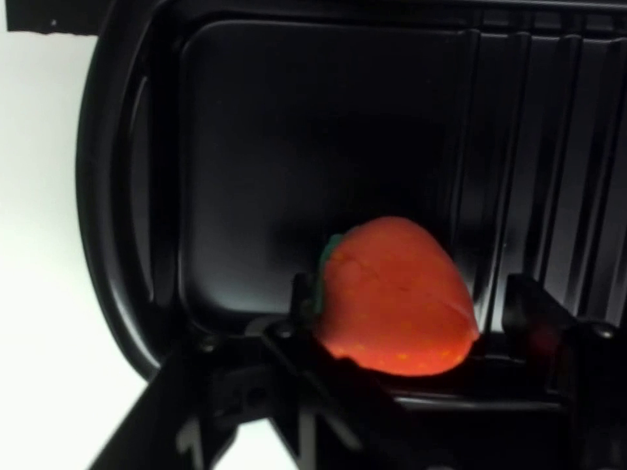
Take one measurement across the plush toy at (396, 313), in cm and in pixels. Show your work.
Physical span ≈ 5.4 cm
Edge pixels: (396, 217), (396, 374)
Span in pixels = 374 - 217 = 157 px
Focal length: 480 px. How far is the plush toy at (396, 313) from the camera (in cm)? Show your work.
Distance from the camera = focal length × physical span / span in pixels = 480 × 5.4 / 157 = 16.5 cm
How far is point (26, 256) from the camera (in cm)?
19.8
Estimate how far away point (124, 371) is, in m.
0.207
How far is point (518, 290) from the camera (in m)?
0.146
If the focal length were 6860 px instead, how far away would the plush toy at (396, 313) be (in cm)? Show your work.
Distance from the camera = focal length × physical span / span in pixels = 6860 × 5.4 / 157 = 235.9 cm
